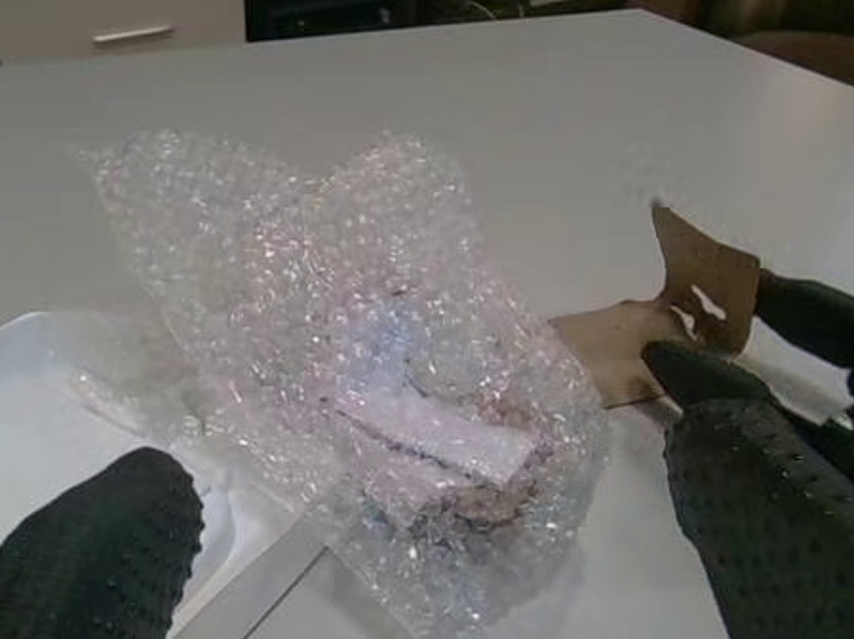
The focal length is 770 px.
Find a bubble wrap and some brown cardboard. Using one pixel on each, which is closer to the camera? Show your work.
Bubble wrap: at (385, 381), depth ≈ 25.9 cm
Brown cardboard: at (607, 335), depth ≈ 34.1 cm
Depths: 25.9 < 34.1
Closer to the camera: bubble wrap
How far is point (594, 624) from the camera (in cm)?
23.3
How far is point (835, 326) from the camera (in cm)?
28.6
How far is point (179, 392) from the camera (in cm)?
24.7
